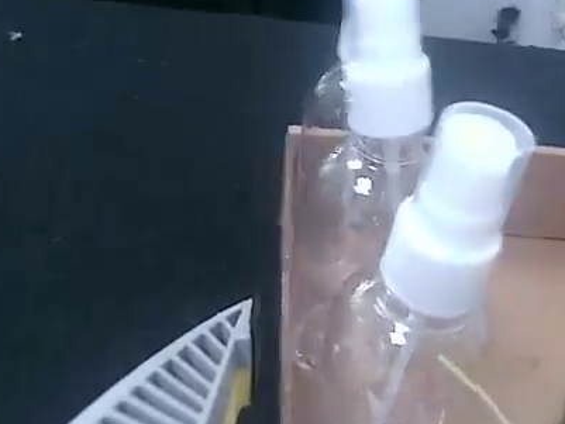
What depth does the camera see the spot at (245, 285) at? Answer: 27.4 centimetres
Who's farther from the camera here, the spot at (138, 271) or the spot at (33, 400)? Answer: the spot at (138, 271)
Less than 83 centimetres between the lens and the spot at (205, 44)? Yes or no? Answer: yes
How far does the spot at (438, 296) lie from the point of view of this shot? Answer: 14.2 centimetres
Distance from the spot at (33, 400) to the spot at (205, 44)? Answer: 25.2 centimetres
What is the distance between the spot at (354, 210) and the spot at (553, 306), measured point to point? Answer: 12.8 centimetres
